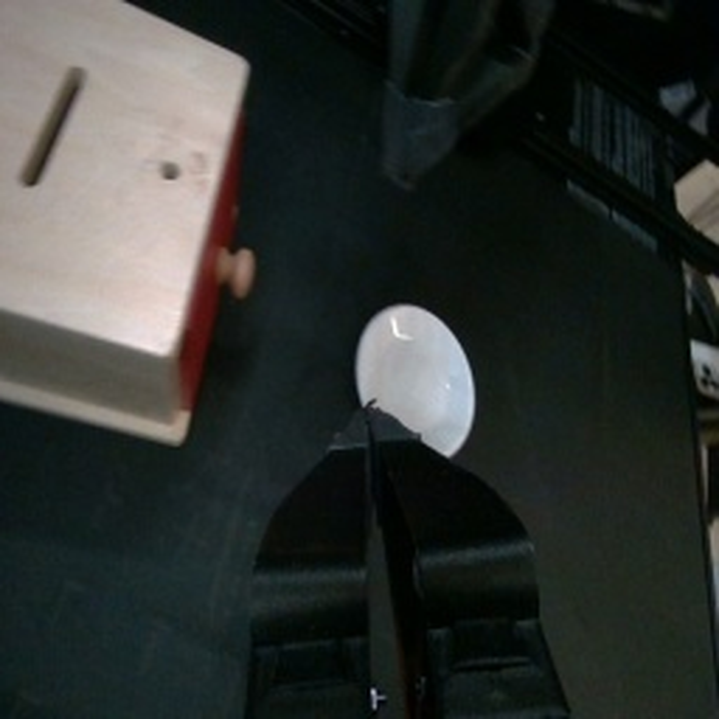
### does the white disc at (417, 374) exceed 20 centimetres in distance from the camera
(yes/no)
yes

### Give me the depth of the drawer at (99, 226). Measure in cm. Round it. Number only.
20

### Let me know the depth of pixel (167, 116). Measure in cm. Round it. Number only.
23

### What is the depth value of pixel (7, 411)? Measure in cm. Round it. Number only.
25

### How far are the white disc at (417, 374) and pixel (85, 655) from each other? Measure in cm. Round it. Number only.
25

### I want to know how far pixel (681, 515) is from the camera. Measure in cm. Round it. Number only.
40

